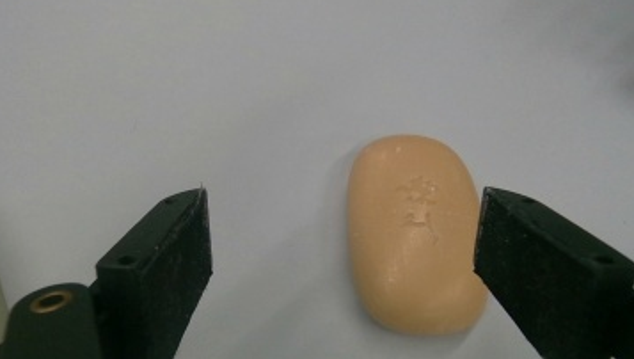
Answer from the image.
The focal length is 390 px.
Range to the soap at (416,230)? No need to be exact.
roughly 15 cm
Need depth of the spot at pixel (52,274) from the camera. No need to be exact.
roughly 17 cm
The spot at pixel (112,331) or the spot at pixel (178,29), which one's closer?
the spot at pixel (112,331)
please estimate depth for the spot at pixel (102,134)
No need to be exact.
roughly 21 cm
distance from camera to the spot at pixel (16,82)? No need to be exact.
roughly 23 cm
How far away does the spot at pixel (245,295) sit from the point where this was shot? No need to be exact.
roughly 16 cm
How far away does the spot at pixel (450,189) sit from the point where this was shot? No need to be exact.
roughly 17 cm
